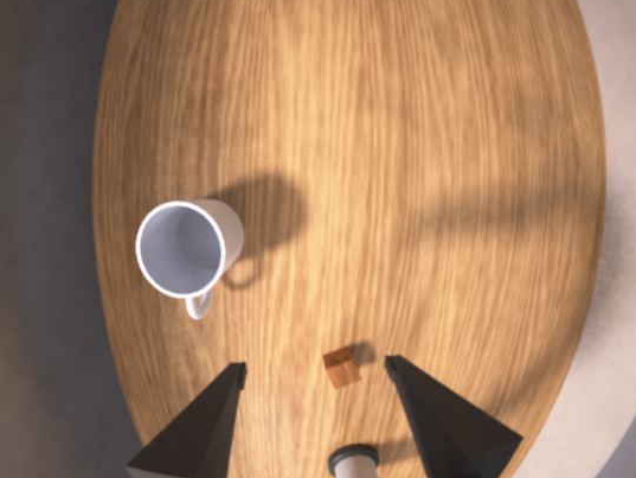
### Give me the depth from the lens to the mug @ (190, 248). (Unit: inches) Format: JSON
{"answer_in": 13.1}

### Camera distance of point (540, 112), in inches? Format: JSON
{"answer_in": 13.6}

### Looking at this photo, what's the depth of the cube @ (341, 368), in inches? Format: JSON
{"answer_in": 13.2}

